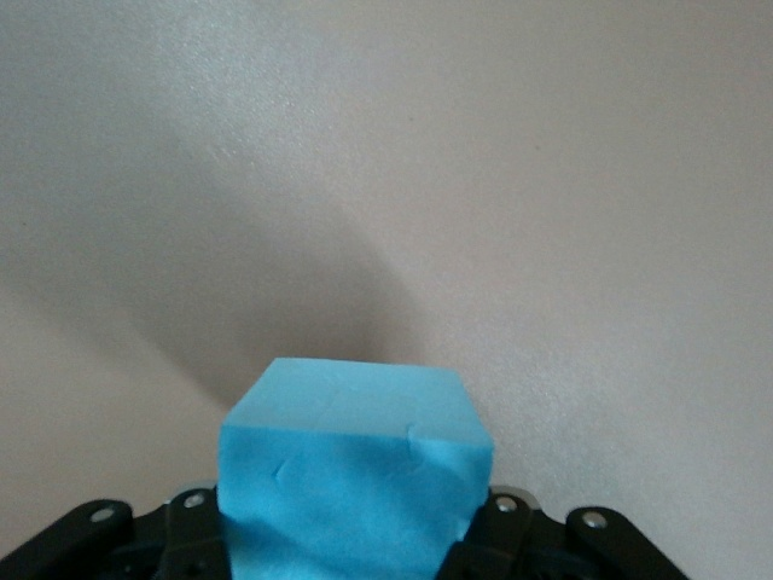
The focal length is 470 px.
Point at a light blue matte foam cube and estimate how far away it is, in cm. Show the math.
Location: (355, 464)
Edge pixels: (220, 469), (490, 469)
Size in the image = 490 - 220 = 270 px
Real size ~ 6.1 cm
Depth = focal length * real size / size in the image = 470 * 6.1 / 270 = 10.6 cm
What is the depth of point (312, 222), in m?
0.20
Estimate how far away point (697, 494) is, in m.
0.22
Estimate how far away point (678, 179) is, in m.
0.20
